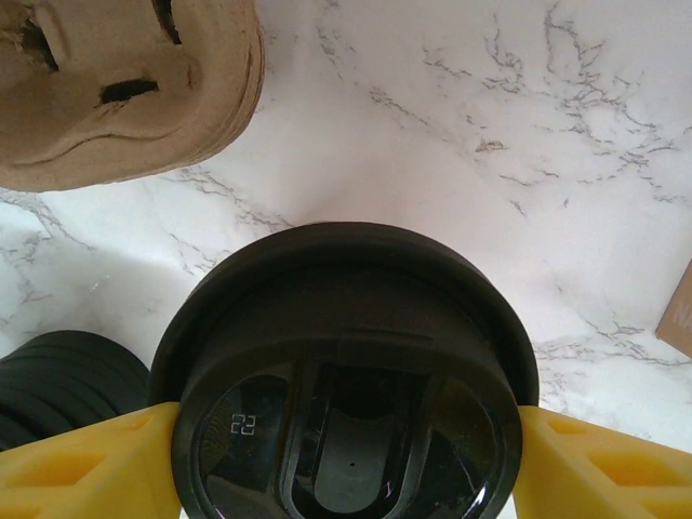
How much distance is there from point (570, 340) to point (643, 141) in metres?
0.108

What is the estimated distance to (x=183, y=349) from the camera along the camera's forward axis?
0.089 m

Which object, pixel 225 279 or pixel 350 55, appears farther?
pixel 350 55

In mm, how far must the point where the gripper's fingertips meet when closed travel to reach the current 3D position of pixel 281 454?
18

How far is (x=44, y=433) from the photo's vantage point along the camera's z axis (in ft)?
0.548

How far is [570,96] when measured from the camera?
196 millimetres

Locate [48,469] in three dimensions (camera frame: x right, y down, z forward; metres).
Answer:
(-0.049, 0.034, 0.069)

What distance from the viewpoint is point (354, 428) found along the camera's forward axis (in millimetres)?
79

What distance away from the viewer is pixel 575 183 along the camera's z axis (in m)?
0.209

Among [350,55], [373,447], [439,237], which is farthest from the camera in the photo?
[439,237]

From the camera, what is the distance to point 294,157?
204 mm

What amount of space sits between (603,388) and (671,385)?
0.040 metres

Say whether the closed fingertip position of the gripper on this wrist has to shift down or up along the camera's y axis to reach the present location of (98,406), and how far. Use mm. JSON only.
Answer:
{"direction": "down", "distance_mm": 30}

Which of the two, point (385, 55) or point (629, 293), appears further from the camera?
point (629, 293)

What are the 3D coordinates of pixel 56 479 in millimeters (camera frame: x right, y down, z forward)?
(-48, 36, 70)

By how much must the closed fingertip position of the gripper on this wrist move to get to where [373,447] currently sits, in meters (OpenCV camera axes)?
(0.005, -0.001, -0.012)

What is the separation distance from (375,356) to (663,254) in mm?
222

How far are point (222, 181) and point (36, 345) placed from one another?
5.16 inches

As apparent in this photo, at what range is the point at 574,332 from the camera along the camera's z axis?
23.4cm

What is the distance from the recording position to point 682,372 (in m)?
0.242

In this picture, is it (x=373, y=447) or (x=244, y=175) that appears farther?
(x=244, y=175)

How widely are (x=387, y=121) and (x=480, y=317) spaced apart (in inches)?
5.33

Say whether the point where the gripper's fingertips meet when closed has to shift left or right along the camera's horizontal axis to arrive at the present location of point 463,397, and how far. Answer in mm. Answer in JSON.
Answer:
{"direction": "right", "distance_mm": 20}

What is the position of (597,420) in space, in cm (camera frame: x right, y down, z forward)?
(15.0, 9.4, 25.2)

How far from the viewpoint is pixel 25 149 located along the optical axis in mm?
132

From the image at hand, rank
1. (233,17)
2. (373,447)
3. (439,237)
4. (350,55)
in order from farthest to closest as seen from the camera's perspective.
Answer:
(439,237), (350,55), (233,17), (373,447)

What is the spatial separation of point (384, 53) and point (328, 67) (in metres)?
0.026
